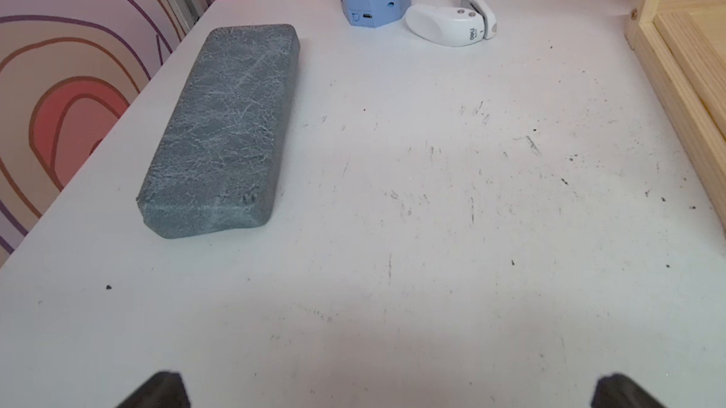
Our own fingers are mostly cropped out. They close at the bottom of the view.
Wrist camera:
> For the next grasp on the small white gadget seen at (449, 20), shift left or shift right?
Right
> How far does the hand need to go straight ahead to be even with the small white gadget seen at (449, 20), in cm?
26.0 cm
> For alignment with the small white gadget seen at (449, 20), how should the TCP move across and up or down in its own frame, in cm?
Right: 4.1 cm and up: 3.6 cm
